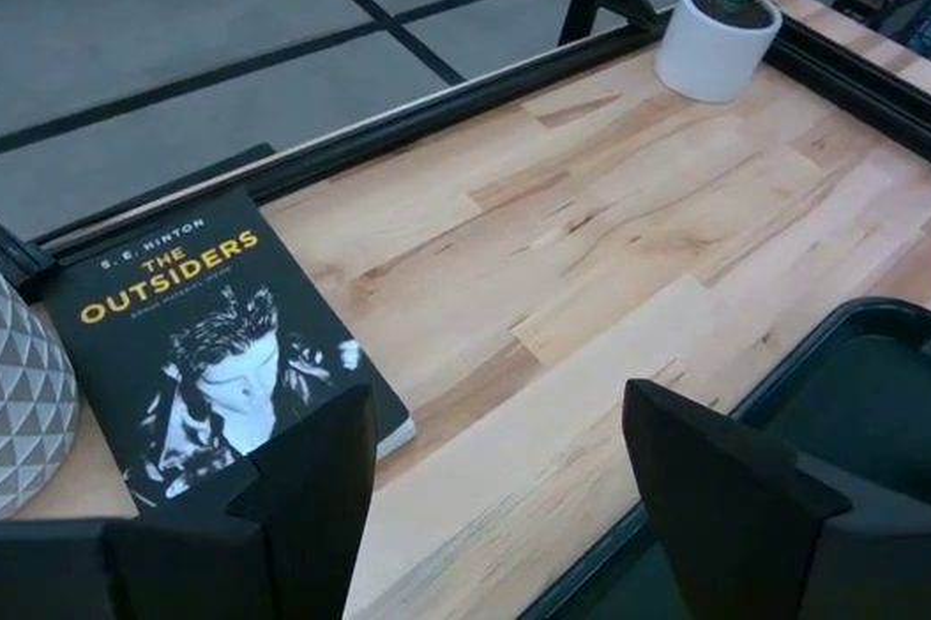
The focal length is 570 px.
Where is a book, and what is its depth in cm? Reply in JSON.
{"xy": [212, 347], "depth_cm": 34.5}
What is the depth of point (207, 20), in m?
2.342
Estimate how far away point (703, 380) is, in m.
0.388
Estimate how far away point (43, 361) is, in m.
0.290
